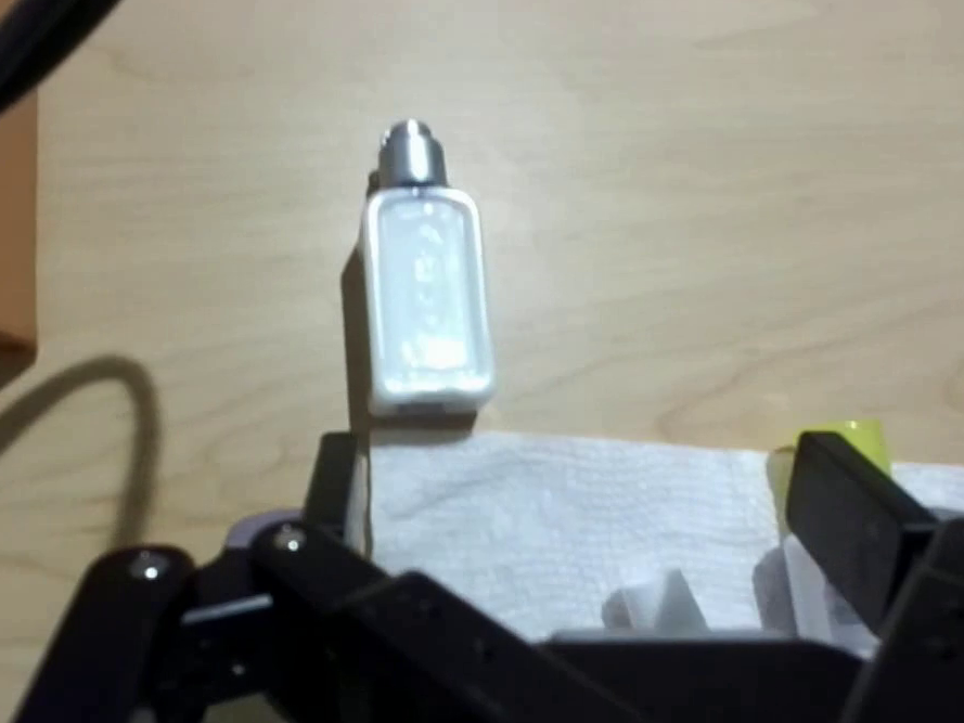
<question>The white bottle at (421, 223) length? Report lengths in centimetres. No need to be exact.</question>
<answer>8cm.</answer>
<question>I need the width of the white bottle at (421, 223). Report lengths in centimetres. No need to be exact.</question>
<answer>3cm.</answer>
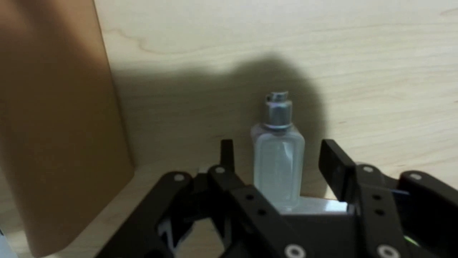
<question>The silver cap at (279, 105) length? Report lengths in centimetres. No need to be exact.</question>
<answer>2cm.</answer>
